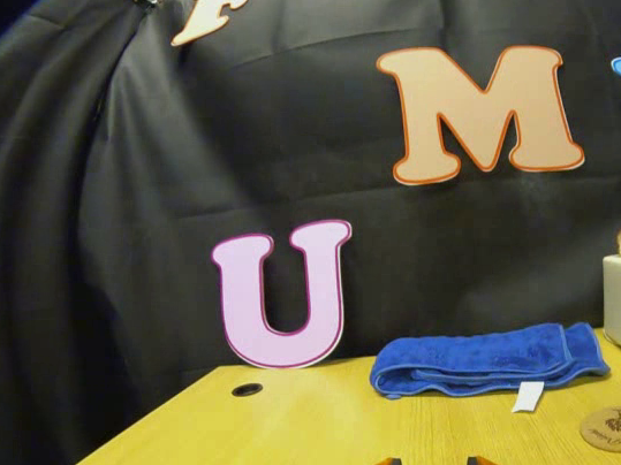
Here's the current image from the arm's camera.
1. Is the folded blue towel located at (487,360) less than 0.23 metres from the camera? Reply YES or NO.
NO.
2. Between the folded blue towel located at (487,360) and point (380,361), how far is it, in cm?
15.9 centimetres.
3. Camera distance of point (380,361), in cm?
50.3 centimetres.
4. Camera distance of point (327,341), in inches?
25.4 inches.
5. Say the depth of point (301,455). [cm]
31.7 centimetres.
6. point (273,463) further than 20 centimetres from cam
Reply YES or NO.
YES.
